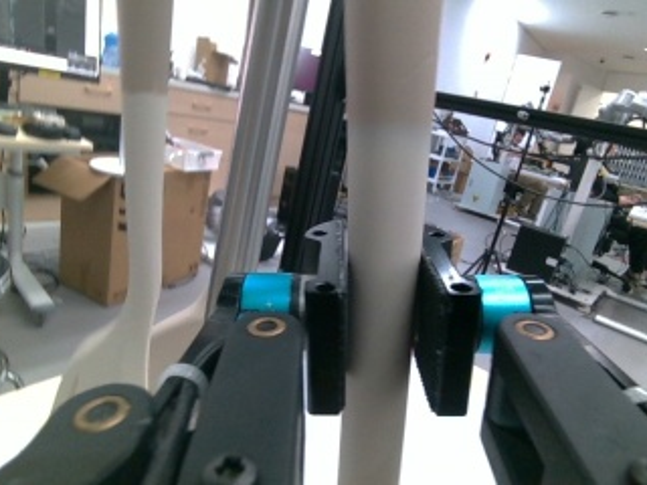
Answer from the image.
### Taking pixel (326, 292) as the closer one, how much farther is pixel (593, 45) (metres)? Roughly is fine. Number only.
4.2

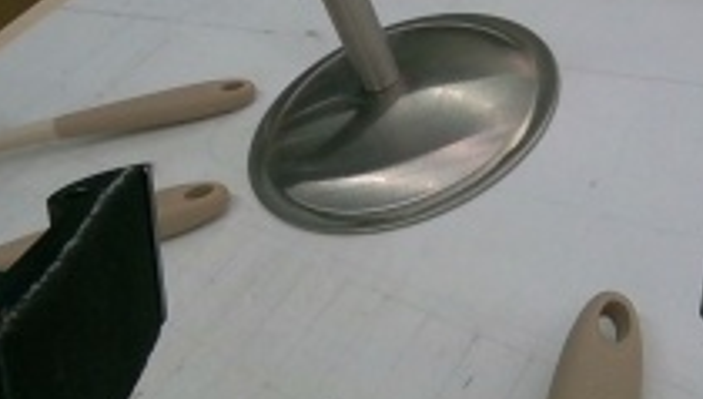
### Taking pixel (641, 343) as the closer one, how much farther is pixel (202, 243) (metres)? Roughly is fine. Number only.
0.1

